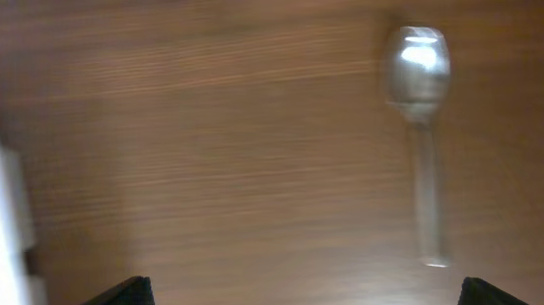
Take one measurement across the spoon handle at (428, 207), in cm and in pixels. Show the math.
Real size ≈ 12.1 cm
Edges: (418, 125), (435, 265)
Size in pixels = √((435 − 418)² + (265 − 125)²) = 141 px
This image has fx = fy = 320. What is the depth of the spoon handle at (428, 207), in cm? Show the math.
Distance = focal length × real size ÷ size in pixels = 320 × 12.1 ÷ 141 = 27.5 cm
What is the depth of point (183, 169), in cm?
25.9
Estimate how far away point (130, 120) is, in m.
0.255
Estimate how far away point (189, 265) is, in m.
0.265
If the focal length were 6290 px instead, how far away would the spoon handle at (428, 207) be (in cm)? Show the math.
Distance = focal length × real size ÷ size in pixels = 6290 × 12.1 ÷ 141 = 539.8 cm
